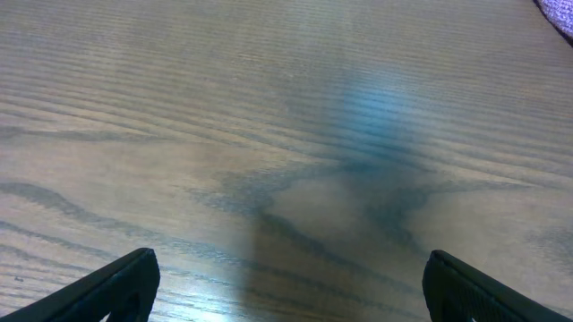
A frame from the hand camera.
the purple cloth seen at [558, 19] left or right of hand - right
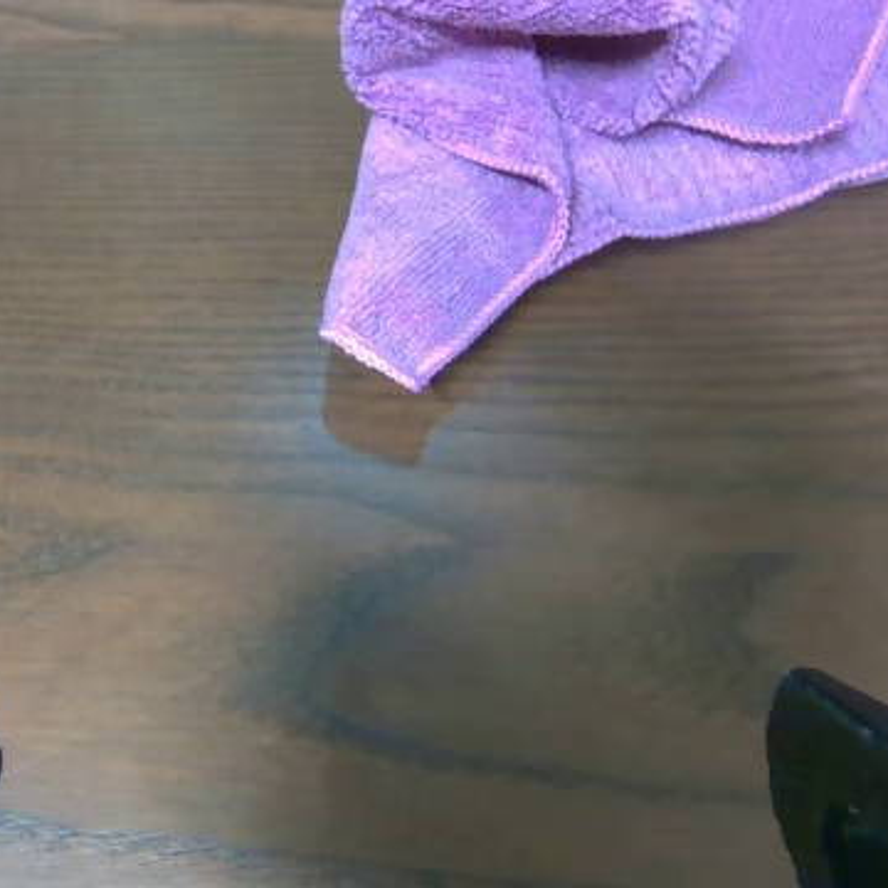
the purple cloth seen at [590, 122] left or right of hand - right
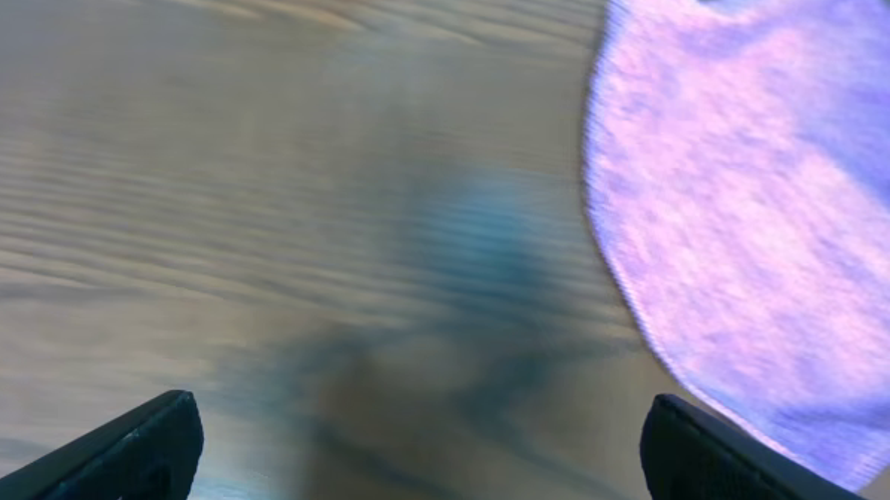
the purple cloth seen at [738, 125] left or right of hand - right
